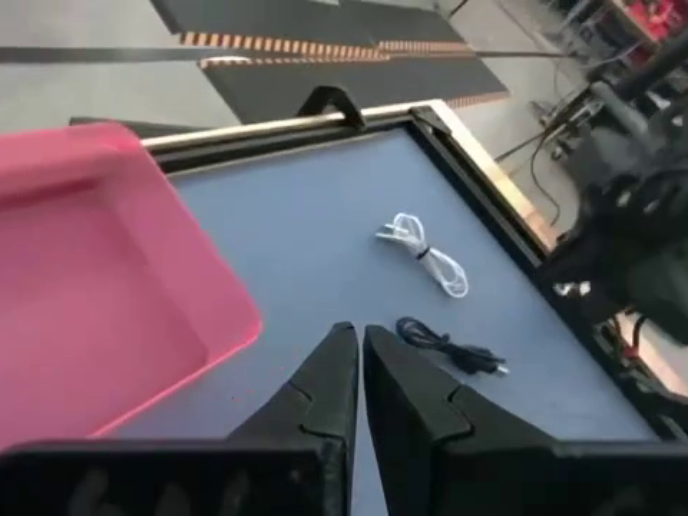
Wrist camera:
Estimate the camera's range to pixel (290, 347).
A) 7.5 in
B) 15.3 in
B) 15.3 in
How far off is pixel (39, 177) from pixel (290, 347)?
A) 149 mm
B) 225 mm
B) 225 mm
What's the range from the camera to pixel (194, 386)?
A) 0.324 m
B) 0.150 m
A) 0.324 m
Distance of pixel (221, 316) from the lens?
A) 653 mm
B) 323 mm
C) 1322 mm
B) 323 mm
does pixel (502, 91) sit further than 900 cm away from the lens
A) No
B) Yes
A) No
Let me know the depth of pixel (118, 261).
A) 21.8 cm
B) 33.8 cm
B) 33.8 cm
